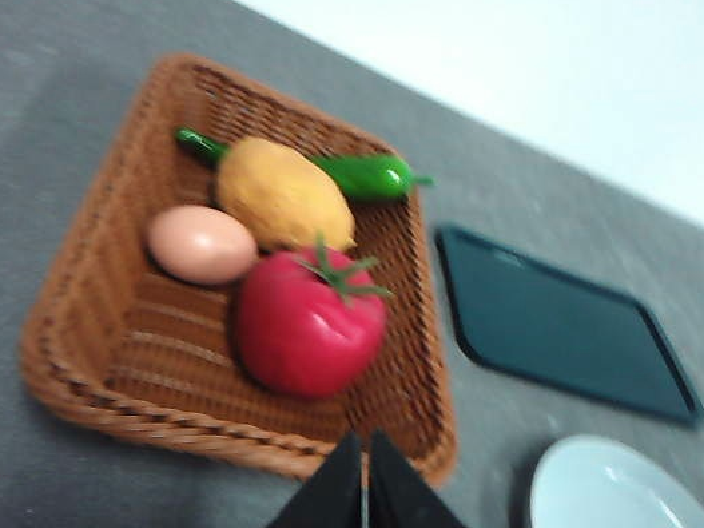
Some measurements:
Prompt: Does shifting the gripper rightward move it toward the basket seen at (124,346)? Reply YES or NO.
Response: NO.

Prompt: left or right: the egg seen at (199,243) position relative to gripper in the image?
Response: Left.

Prompt: Which is positioned closer to the gripper's fingertips, the tomato seen at (309,306) or the green pepper seen at (380,177)?
Response: The tomato.

Prompt: If someone slid the basket seen at (124,346) over to the green pepper seen at (380,177), would it travel up or down in the frame?
Response: Up.

Prompt: Would the gripper's fingertips be short of the egg seen at (199,243) after a 480 millimetres push forward? Reply YES or NO.
Response: NO.

